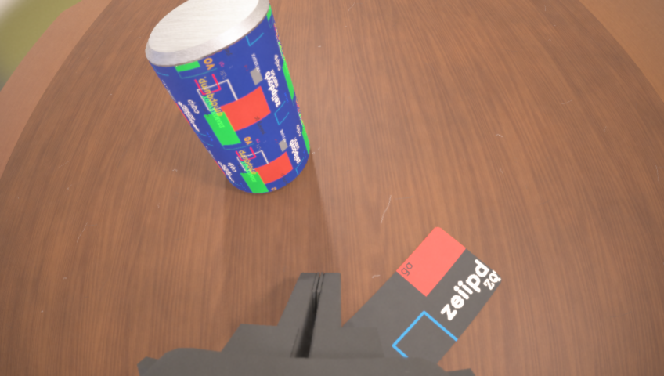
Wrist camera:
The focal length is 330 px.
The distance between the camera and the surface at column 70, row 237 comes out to 224 millimetres.
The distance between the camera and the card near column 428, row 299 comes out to 173 millimetres.
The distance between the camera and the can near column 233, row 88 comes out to 139 millimetres.
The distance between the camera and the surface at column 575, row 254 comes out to 170 millimetres.
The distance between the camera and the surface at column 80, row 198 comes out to 245 millimetres.
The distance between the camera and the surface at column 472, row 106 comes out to 240 millimetres.
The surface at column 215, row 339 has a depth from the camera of 175 millimetres.
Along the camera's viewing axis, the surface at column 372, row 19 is 316 millimetres out.
